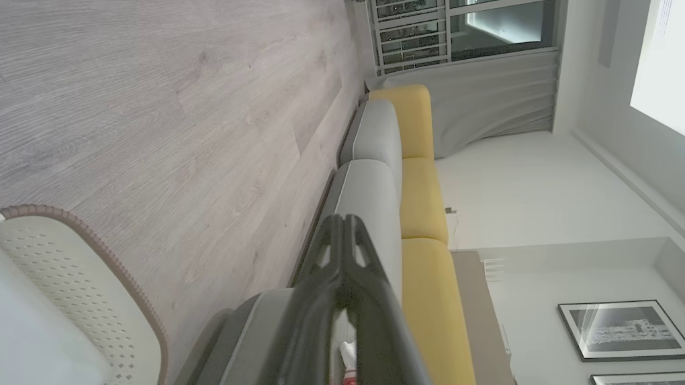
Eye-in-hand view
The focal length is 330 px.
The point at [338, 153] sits 84 in from the camera.
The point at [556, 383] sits 75 in from the camera.
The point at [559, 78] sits 132 in from the camera.
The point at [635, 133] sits 110 in from the camera.
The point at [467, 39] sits 145 in from the camera.
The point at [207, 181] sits 32 in from the camera.
